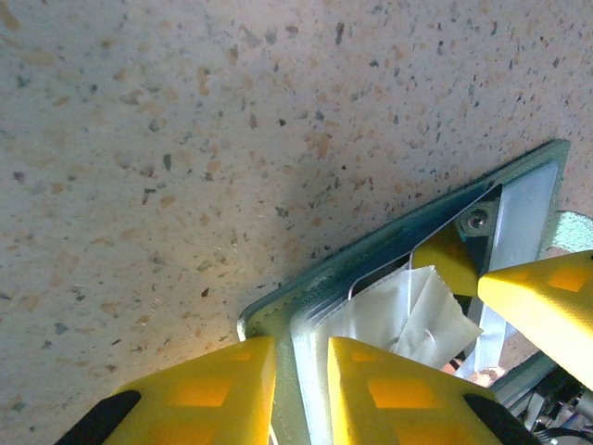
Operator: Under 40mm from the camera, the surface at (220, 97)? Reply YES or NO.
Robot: NO.
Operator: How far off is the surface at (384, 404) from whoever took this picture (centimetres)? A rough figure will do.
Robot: 7cm.
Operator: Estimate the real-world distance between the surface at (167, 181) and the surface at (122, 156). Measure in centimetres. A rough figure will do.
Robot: 1cm.
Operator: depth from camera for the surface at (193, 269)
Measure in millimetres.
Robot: 80mm.
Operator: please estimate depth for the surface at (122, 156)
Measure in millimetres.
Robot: 63mm.
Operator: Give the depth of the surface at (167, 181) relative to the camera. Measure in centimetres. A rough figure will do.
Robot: 7cm.
